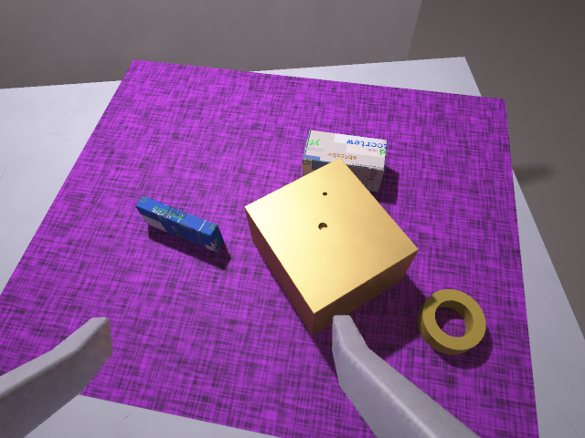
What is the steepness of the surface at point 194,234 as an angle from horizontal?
about 90°
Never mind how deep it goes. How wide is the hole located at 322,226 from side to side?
about 0.8 cm
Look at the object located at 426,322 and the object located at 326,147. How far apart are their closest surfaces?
about 12.4 cm
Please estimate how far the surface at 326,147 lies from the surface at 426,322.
about 19.5 cm
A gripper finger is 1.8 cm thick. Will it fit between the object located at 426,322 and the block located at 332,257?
yes
